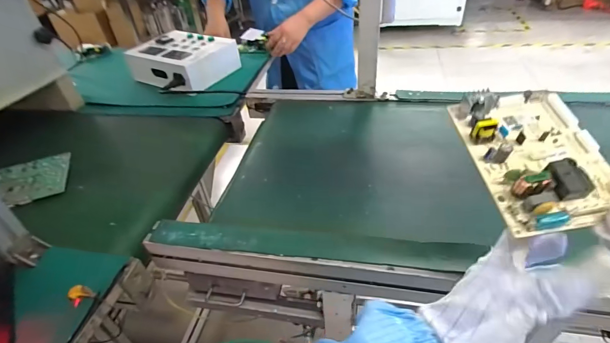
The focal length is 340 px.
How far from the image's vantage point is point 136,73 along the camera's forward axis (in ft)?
3.147

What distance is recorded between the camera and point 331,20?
41.50 inches

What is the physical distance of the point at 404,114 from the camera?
2.336 ft

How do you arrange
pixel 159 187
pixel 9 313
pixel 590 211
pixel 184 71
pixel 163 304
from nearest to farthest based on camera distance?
pixel 590 211 < pixel 9 313 < pixel 159 187 < pixel 184 71 < pixel 163 304

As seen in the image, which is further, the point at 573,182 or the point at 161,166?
the point at 161,166

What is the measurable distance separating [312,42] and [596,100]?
743 mm

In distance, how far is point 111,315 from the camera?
658 mm

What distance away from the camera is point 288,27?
98.7cm

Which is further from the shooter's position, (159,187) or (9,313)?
(159,187)

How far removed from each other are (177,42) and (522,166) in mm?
936

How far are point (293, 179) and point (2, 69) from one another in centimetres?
57.5

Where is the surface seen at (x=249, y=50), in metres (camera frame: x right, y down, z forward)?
(-0.175, -0.380, 1.058)

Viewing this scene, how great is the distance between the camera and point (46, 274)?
0.457 meters

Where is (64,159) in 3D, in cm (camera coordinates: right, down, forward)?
(-48.7, -2.4, 68.3)

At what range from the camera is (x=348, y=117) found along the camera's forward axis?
2.404 ft

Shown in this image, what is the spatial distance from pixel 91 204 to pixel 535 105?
640mm

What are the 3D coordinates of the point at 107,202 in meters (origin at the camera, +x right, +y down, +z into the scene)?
(-0.340, 0.054, 0.582)

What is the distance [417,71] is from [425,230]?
2154mm

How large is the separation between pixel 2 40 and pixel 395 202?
2.706 ft

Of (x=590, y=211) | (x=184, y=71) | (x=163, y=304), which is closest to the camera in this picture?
(x=590, y=211)

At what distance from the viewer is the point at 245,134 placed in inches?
33.06

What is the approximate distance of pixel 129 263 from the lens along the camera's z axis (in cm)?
47.1

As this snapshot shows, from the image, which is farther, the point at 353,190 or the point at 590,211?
the point at 353,190
